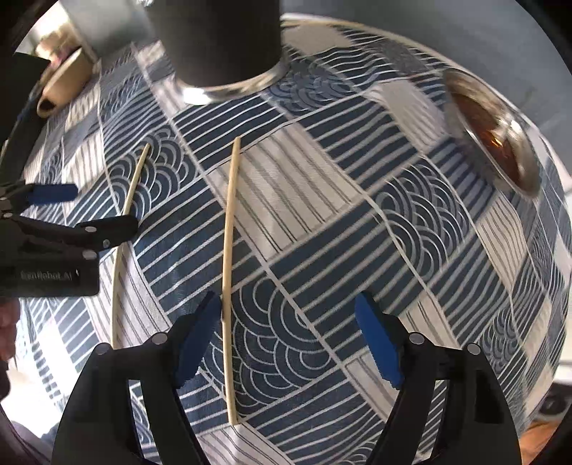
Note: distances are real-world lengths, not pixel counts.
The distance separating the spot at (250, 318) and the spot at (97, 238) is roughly 10.3 cm.
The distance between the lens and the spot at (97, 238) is 9.3 cm.
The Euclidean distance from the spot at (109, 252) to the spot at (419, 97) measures 31.2 cm.
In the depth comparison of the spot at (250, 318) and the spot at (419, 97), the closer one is the spot at (250, 318).
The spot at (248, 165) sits 14.0 cm from the camera.
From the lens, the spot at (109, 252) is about 12.9 cm away.
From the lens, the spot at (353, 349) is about 11.5 cm away.
